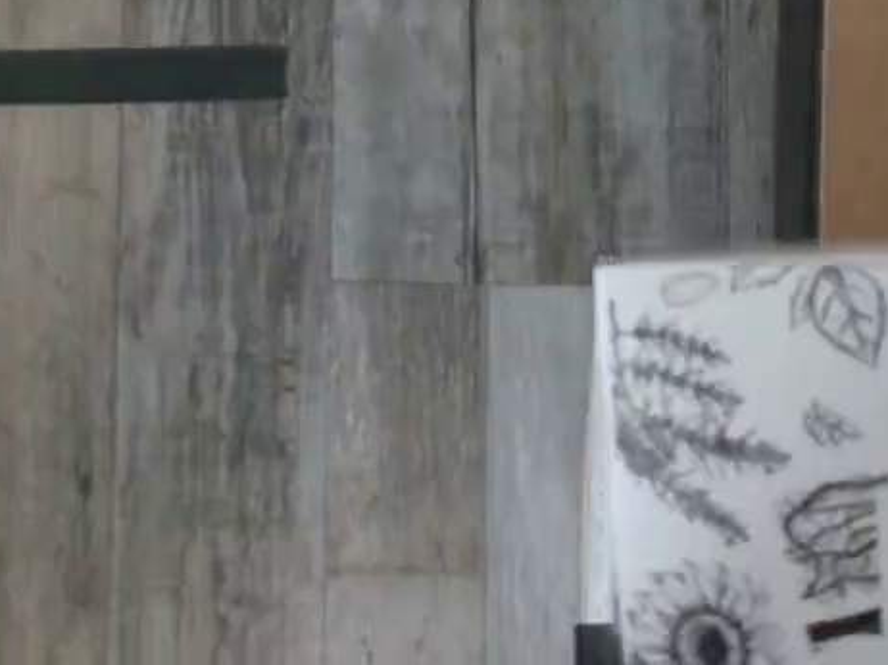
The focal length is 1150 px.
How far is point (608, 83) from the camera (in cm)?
39.5
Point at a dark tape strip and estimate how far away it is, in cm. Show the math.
Pixel: (166, 73)
Edges: (115, 48), (116, 102)
Apparent span = √((116 - 115)² + (102 - 48)²) = 54 px
True span ≈ 1.8 cm
Depth = focal length × true span / apparent span = 1150 × 1.8 / 54 = 38.3 cm
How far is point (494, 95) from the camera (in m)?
0.395
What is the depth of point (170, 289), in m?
0.394
